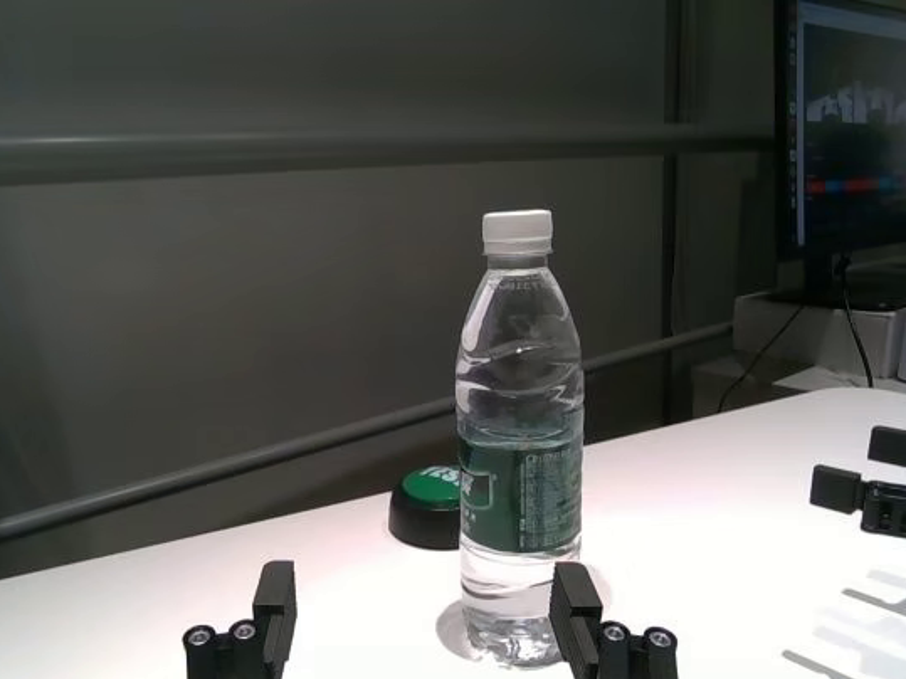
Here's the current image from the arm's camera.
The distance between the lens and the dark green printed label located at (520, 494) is 30.7 cm.
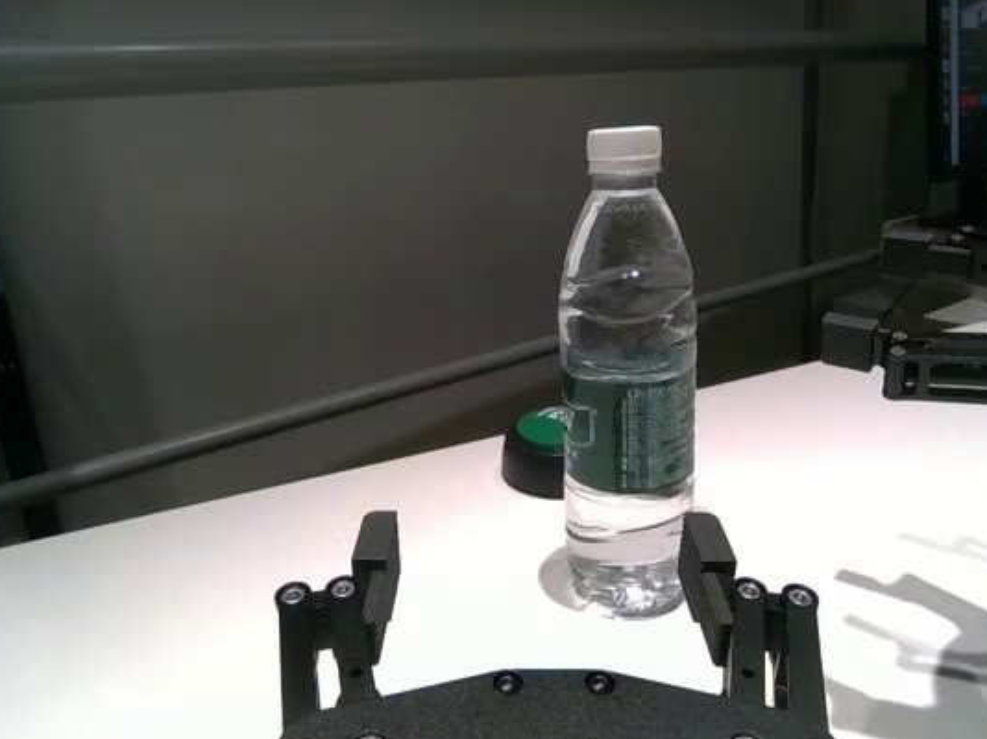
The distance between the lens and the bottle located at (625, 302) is 29.6 cm.
